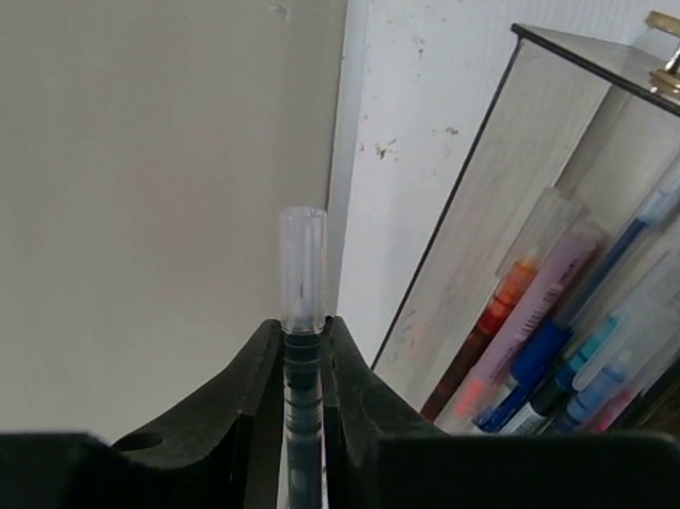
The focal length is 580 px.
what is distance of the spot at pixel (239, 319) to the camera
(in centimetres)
The depth is 34.0 cm.
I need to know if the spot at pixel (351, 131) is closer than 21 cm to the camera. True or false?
False
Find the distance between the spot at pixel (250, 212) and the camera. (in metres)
Depth: 0.318 m.
